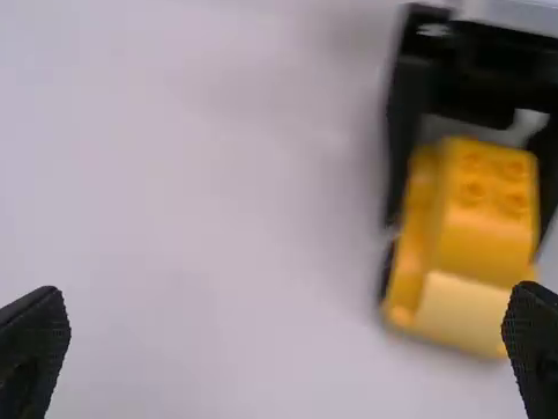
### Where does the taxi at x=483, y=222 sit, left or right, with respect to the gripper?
right

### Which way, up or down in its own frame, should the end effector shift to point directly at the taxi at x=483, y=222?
down

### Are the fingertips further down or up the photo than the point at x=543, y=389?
up

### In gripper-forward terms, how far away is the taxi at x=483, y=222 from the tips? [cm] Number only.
7.0

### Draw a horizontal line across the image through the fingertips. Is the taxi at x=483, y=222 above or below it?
above

